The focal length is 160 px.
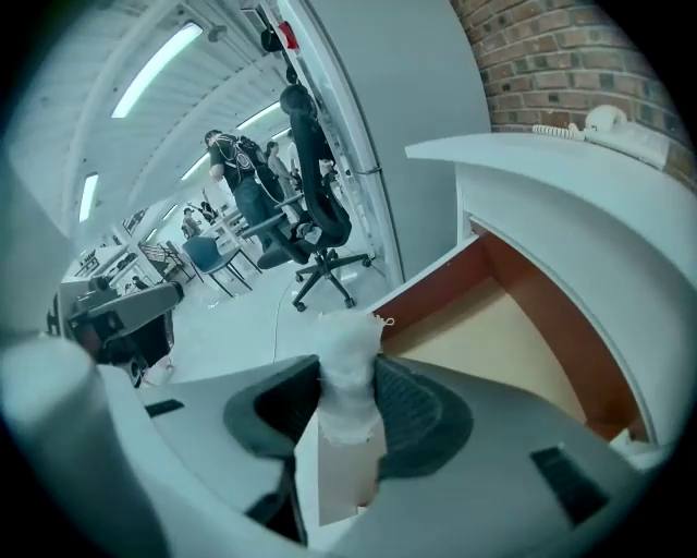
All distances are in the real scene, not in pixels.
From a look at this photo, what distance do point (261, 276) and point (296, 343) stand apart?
3.807 ft

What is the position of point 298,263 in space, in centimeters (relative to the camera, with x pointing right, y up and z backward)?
(-25.4, 7.1, -83.2)

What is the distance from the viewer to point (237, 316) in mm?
1394

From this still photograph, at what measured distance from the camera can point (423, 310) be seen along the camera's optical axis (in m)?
0.283

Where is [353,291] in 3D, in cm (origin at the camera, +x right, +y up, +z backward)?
(3.6, -9.7, -109.1)

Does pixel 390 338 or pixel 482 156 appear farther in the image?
pixel 390 338

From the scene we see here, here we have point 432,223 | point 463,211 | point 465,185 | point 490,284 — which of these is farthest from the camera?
point 432,223

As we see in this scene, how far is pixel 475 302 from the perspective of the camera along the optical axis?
0.239 meters

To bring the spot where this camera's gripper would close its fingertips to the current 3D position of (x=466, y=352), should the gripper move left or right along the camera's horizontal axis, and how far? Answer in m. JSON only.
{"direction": "right", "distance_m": 0.190}

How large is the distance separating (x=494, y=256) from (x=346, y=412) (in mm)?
256

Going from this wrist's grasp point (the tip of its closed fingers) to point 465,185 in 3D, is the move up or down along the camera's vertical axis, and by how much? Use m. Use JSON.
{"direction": "up", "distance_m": 0.161}

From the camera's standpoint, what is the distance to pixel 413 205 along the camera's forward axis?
541 mm

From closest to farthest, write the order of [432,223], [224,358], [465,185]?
[465,185], [432,223], [224,358]

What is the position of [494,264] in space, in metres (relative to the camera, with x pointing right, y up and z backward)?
(0.221, 0.019, -0.199)

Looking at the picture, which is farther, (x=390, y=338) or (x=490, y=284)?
(x=390, y=338)

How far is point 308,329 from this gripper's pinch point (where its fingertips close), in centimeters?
96.2

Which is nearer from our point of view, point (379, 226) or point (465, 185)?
point (465, 185)

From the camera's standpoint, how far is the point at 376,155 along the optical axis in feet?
1.424

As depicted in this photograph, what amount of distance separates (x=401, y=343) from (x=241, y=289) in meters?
2.015

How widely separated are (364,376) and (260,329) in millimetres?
1309

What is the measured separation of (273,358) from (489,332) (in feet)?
3.581

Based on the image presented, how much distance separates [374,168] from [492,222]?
1.414 feet

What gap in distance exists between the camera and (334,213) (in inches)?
32.70

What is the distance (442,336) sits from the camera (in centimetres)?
25.3

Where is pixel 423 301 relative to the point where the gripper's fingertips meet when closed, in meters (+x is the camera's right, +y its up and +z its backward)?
(0.136, 0.011, -0.161)

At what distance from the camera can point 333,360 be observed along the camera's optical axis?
0.309ft

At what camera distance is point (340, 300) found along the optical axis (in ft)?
3.532
